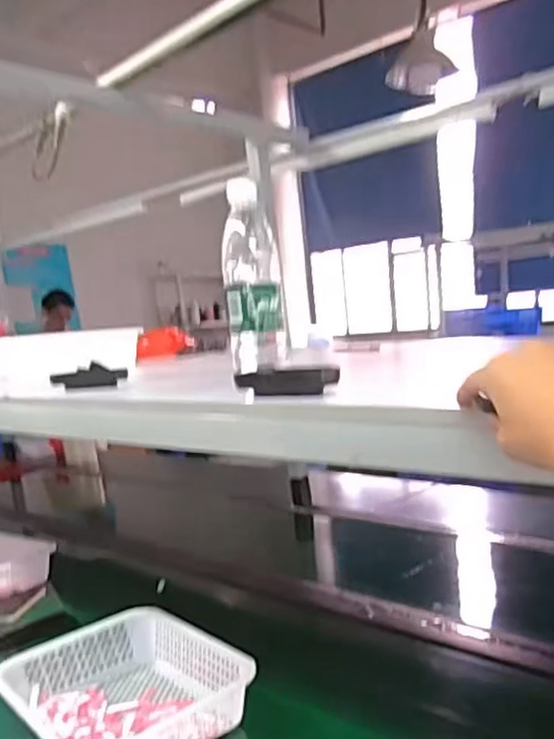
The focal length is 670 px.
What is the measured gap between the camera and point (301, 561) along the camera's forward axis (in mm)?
1781

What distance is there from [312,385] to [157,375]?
2.808 feet

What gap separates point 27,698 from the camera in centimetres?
91.5

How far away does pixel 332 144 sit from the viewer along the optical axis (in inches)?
68.70

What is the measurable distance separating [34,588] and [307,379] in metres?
1.009

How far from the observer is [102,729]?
2.828 feet

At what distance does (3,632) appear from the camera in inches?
48.05

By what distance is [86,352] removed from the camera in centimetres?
141.1

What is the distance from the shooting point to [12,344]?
4.327 feet

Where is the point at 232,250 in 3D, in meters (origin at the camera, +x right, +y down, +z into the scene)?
(-0.040, -0.118, 0.788)

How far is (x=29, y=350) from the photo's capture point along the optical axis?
4.380 feet

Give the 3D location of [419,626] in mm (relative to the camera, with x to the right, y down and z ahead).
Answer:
(240, 434, 1042)

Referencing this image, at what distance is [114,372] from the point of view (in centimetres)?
100.1

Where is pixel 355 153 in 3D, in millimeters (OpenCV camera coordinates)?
(207, -490, 1733)
